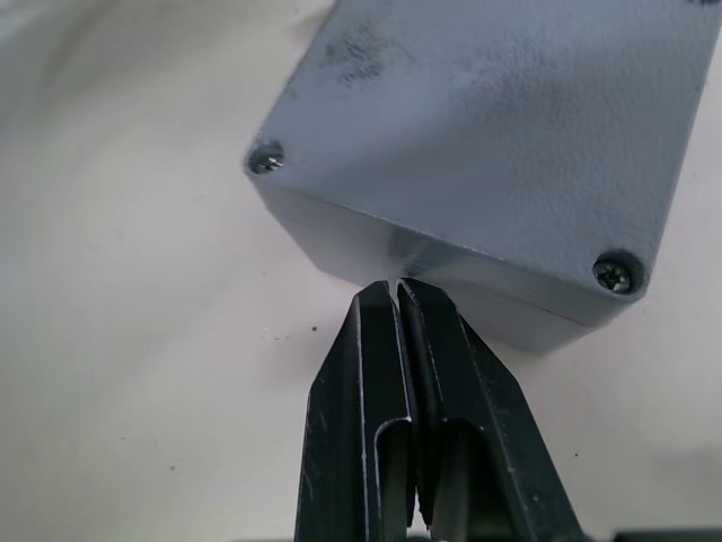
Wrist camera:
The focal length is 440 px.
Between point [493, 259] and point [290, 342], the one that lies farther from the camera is point [290, 342].
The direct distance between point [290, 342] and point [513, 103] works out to 9.0 cm.
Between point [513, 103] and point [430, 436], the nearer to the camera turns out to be point [430, 436].
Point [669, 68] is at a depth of 8.4 cm.
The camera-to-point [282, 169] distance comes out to 8.6 cm.
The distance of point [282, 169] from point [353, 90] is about 2.3 cm.
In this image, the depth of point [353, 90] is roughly 9.0 cm.
